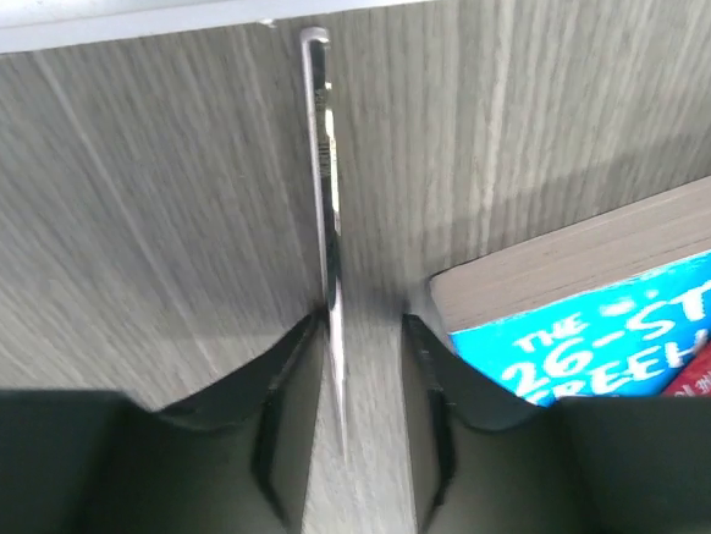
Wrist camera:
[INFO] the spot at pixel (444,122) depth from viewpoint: 10.8 centimeters
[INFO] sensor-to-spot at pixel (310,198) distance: 11.9 centimeters
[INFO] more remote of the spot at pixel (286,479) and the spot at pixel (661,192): the spot at pixel (661,192)
